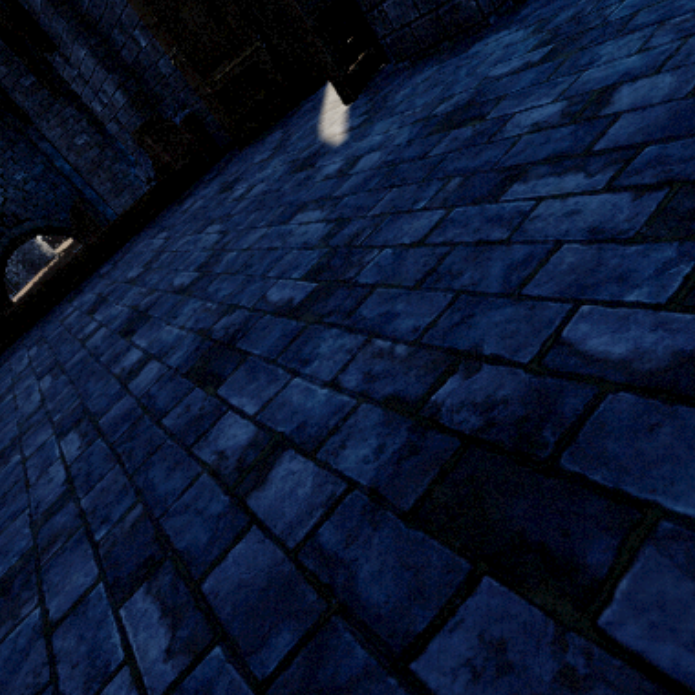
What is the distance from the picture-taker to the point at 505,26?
3365 millimetres

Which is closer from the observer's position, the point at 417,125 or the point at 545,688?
the point at 545,688

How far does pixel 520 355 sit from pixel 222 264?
2382 mm

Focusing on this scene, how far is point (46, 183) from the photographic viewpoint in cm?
1698

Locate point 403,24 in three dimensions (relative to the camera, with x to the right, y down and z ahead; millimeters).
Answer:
(375, -2108, 4046)

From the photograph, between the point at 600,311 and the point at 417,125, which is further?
the point at 417,125

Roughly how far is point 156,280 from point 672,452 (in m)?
3.74

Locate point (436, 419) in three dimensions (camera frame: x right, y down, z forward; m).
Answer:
(0.18, 0.15, 1.17)

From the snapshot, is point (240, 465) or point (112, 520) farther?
point (112, 520)

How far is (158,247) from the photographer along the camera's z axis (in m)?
5.08

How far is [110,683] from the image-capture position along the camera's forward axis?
45.8 inches

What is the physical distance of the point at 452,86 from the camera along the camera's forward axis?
3.09 meters

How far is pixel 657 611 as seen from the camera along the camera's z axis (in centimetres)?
66

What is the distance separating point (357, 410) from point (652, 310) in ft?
2.15

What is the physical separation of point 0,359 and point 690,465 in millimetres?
6488

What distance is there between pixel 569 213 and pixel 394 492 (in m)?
0.85

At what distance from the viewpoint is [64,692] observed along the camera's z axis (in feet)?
4.05

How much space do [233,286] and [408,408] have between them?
174cm

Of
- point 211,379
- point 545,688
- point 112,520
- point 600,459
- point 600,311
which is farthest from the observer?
point 211,379

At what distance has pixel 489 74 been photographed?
9.35 feet

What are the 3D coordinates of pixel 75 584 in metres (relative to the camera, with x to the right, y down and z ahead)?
(-0.74, 0.65, 1.57)

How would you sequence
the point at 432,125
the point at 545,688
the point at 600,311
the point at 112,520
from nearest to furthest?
the point at 545,688
the point at 600,311
the point at 112,520
the point at 432,125

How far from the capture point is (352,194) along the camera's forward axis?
2.74 m
